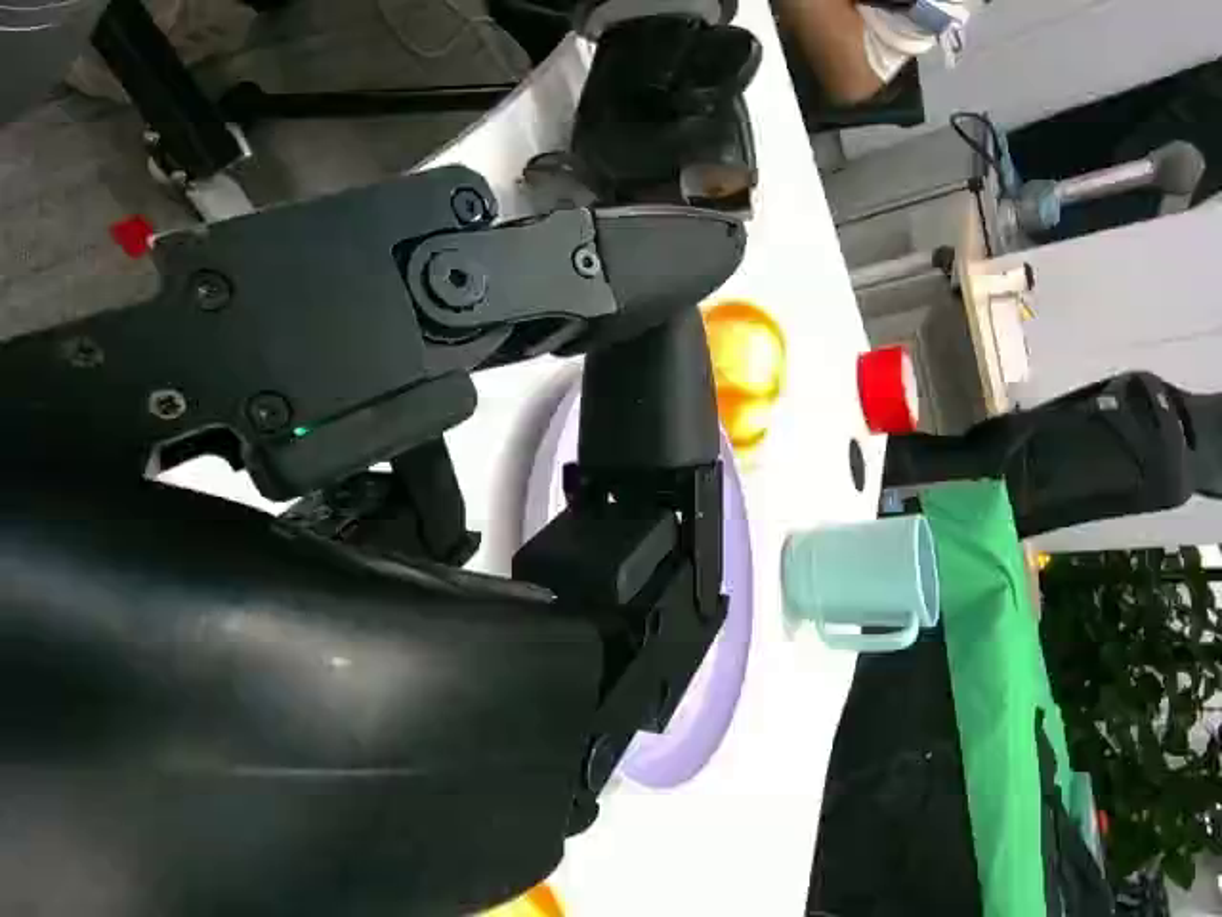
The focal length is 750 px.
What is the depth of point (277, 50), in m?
1.06
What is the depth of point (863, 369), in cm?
78.7
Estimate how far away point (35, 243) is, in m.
0.77
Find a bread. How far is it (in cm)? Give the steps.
Pixel: (743, 373)
Endpoints: (739, 301), (763, 440)
Span in the image = √((763 - 739)² + (440 - 301)²) = 141 px
True span ≈ 8.5 cm
Depth = focal length × true span / span in the image = 750 × 8.5 / 141 = 45.2 cm
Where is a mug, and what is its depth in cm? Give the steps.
Pixel: (860, 583)
Endpoints: (784, 593), (938, 580)
Span in the image = √((938 - 784)² + (593 - 580)²) = 155 px
True span ≈ 10.7 cm
Depth = focal length × true span / span in the image = 750 × 10.7 / 155 = 51.8 cm
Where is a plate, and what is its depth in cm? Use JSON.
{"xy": [678, 747], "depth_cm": 34.1}
